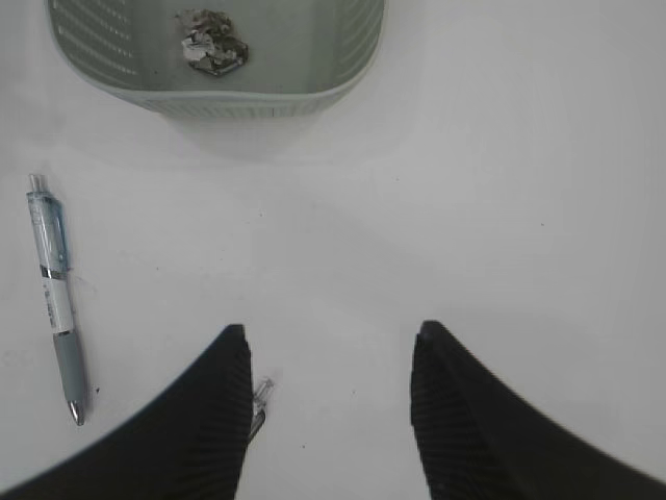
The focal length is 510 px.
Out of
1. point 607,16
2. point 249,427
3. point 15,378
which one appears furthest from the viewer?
point 607,16

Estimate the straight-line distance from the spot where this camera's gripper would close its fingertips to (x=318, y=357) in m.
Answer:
0.208

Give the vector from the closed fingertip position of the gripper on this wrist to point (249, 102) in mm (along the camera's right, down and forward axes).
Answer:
(-38, -83, 111)

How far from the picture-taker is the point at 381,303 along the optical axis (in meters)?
0.326

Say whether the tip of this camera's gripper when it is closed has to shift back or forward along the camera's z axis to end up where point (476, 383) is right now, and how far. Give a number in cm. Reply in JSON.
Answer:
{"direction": "back", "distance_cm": 3.3}

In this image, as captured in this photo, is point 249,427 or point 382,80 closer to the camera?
point 249,427

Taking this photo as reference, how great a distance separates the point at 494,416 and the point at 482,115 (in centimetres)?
28.6

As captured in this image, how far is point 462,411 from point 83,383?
0.936 feet

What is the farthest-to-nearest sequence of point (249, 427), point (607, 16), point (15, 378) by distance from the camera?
point (607, 16) > point (15, 378) > point (249, 427)

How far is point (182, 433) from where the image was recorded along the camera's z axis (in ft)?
0.241

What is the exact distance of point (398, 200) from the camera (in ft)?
1.080

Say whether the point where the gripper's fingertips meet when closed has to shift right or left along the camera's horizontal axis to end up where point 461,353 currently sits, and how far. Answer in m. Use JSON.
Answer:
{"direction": "right", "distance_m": 0.026}

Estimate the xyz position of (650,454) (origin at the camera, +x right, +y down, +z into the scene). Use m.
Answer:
(0.210, 0.149, 0.341)

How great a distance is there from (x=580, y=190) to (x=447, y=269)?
10.3 cm

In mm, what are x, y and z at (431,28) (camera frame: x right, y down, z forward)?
(62, -131, 333)

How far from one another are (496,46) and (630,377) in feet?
0.773

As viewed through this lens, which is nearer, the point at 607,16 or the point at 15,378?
the point at 15,378

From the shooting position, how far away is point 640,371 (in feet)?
1.121

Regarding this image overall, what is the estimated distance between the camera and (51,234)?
0.302m

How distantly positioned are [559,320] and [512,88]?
0.156 m

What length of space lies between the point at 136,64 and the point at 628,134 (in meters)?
0.318

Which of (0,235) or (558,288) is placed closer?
(0,235)

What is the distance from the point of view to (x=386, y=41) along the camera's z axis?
1.084 feet

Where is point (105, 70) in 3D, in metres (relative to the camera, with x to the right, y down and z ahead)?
(-0.117, -0.081, 0.263)

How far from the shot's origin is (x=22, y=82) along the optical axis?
0.309 metres

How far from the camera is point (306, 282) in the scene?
1.057ft

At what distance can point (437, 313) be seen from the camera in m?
0.330
